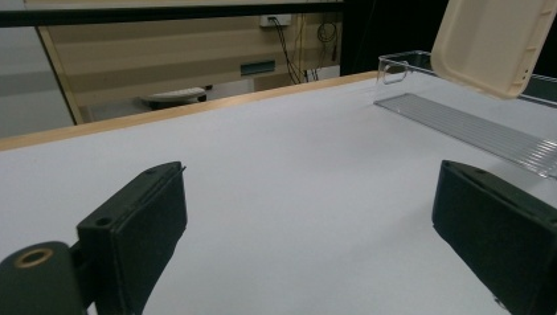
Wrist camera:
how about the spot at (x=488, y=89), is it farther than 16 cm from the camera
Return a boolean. True
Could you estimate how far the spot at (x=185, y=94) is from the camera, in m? I'd estimate 2.051 m.
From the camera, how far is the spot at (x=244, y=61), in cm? Looks like 153.5 cm.
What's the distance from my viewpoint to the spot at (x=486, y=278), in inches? Maybe 3.1 in.
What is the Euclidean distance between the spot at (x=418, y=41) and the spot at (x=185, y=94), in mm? roughly 1517 mm
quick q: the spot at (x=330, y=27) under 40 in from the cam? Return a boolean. False
